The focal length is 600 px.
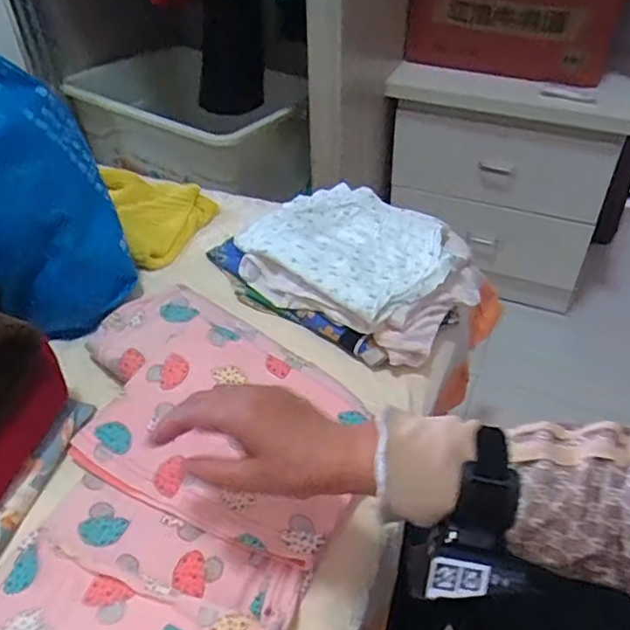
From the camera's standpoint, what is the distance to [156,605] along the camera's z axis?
42.4 centimetres

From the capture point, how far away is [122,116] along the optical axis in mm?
1228

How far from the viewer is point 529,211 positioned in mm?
1235

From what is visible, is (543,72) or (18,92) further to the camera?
(543,72)

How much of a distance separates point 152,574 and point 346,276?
1.069ft

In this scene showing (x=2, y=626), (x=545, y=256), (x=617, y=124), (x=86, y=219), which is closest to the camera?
(x=2, y=626)

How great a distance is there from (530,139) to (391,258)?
2.173 ft

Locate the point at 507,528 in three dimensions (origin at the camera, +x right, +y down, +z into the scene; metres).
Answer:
(0.115, 0.127, 0.351)

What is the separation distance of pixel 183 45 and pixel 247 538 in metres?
1.068

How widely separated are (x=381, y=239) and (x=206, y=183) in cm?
71.5

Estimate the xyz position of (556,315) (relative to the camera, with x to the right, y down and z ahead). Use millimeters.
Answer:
(582, 2, 1418)

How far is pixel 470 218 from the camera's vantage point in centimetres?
128.7

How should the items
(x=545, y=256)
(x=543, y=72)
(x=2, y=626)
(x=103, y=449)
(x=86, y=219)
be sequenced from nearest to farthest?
(x=2, y=626) → (x=103, y=449) → (x=86, y=219) → (x=543, y=72) → (x=545, y=256)

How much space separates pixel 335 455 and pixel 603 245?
57.87 inches

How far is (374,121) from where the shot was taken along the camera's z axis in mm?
1175

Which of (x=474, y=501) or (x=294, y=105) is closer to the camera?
(x=474, y=501)

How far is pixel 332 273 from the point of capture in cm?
61.5

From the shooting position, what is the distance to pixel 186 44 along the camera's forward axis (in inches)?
47.92

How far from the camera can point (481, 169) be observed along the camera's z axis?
1.193 m

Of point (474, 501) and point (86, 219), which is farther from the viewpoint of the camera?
point (86, 219)

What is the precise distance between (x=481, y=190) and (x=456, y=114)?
16.7 cm

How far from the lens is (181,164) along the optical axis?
1264mm

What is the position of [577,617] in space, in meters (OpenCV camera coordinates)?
(0.192, 0.221, 0.429)
